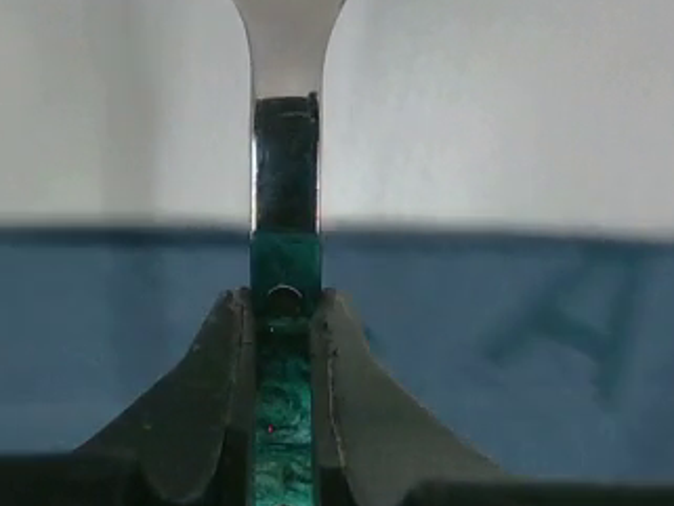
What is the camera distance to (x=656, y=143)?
0.787 feet

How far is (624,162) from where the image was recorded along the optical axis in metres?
0.240

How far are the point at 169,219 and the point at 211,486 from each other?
0.148 metres

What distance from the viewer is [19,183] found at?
0.654 ft

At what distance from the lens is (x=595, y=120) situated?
0.232 metres

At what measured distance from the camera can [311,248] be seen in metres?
0.134

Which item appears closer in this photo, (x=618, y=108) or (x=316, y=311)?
(x=316, y=311)

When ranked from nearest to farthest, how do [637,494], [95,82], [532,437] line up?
[637,494], [95,82], [532,437]

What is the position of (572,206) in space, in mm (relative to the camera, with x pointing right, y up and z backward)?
(67, 14, -241)

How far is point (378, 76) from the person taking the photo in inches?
8.34

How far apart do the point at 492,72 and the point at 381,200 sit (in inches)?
1.77

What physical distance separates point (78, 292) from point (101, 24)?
0.071 metres

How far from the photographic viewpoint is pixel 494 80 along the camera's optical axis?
0.220 meters

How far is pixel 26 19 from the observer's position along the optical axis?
185 millimetres

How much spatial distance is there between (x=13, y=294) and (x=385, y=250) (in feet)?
0.331

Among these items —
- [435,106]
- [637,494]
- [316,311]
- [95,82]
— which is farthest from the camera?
[435,106]

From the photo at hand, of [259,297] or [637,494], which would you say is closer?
[637,494]

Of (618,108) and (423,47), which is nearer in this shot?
(423,47)

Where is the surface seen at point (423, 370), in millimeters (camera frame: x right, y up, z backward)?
(25, -35, -250)

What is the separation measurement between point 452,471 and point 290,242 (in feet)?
0.215

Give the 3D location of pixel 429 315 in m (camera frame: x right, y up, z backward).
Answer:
(0.027, -0.018, -0.243)

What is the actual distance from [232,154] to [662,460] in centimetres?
18.4

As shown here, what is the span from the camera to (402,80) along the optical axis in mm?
214
